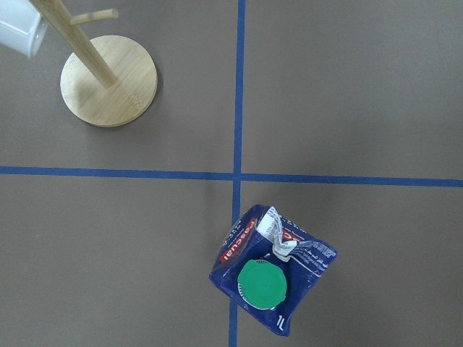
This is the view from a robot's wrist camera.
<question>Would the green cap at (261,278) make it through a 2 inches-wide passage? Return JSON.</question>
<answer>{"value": true}</answer>
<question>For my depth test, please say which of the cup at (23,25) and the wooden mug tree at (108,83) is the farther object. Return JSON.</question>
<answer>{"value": "wooden mug tree"}</answer>
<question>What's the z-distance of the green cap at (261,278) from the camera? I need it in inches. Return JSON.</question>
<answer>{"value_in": 8.9}</answer>
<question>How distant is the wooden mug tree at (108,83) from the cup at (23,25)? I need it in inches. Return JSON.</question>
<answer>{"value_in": 5.0}</answer>
